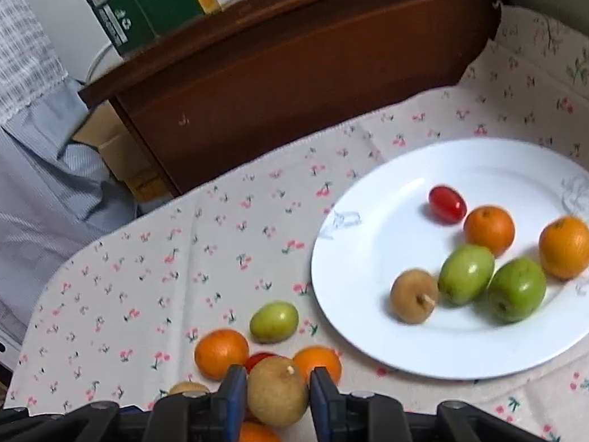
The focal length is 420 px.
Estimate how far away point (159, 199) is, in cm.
69.5
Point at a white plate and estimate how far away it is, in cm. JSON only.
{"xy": [380, 232], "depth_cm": 28.6}
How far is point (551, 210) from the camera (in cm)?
22.9
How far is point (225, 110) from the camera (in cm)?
44.6
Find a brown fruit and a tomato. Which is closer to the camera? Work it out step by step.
Brown fruit: pixel (414, 291), depth ≈ 21.1 cm
Tomato: pixel (448, 207), depth ≈ 25.7 cm
Depths: 21.1 < 25.7
Closer: brown fruit
